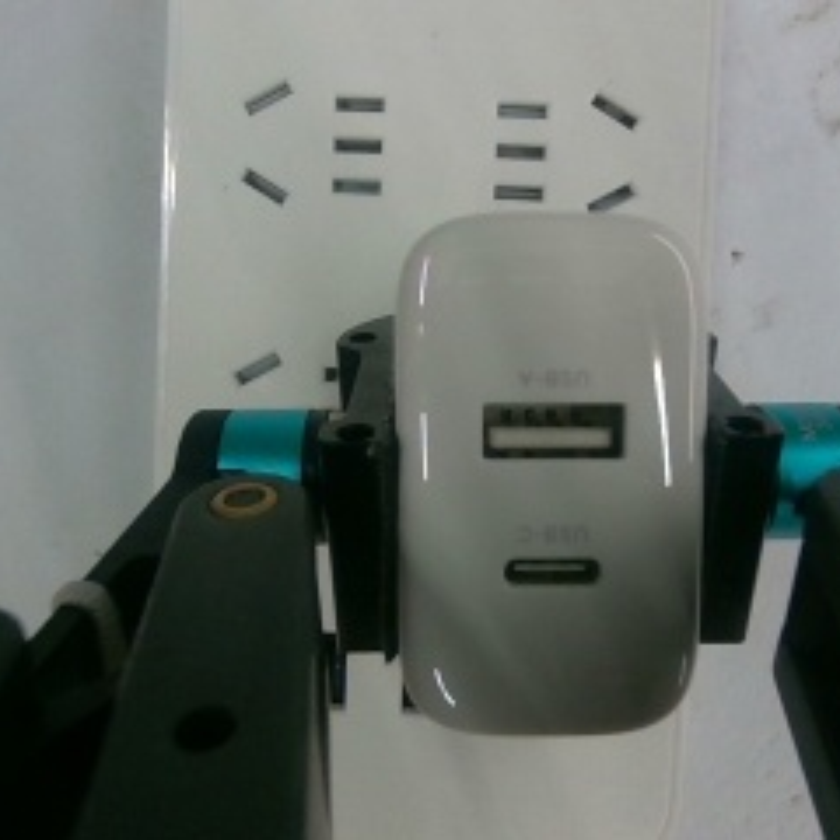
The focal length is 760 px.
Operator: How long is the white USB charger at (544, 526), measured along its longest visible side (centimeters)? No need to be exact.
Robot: 6 cm.
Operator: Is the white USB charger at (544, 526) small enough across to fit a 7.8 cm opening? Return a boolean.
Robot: True
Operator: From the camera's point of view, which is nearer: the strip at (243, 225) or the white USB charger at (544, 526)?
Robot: The white USB charger.
